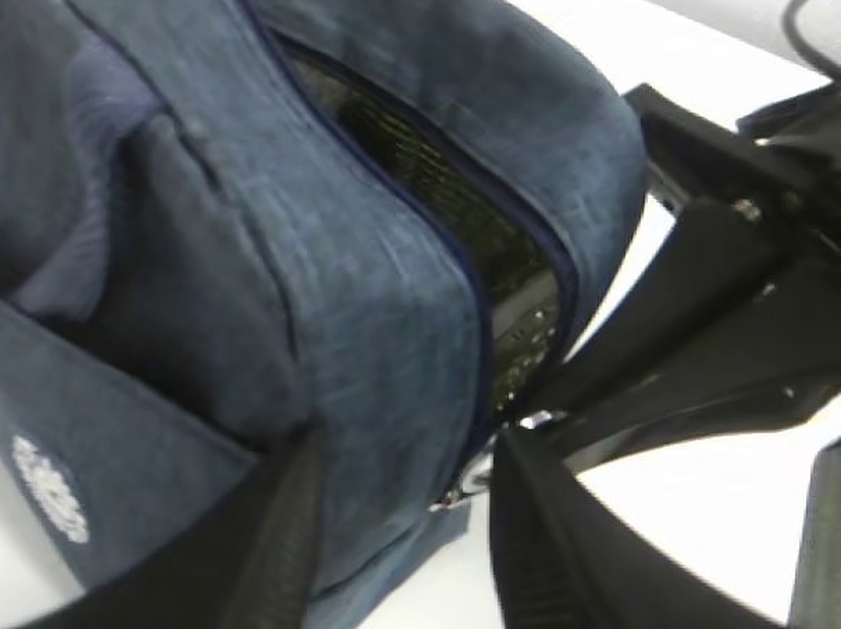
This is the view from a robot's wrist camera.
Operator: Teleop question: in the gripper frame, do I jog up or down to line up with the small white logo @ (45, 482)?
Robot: down
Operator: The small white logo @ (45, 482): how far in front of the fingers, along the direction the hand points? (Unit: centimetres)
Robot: 4.9 cm
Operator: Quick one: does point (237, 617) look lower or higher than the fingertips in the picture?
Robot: lower
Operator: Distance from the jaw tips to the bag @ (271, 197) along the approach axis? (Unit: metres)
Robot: 0.013 m
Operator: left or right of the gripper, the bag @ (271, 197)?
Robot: left
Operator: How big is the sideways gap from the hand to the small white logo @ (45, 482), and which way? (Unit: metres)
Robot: 0.095 m to the left
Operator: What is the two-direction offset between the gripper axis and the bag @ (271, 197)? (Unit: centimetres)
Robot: 2.4 cm to the left, then 4.6 cm up
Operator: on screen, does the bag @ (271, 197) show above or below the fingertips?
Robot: above
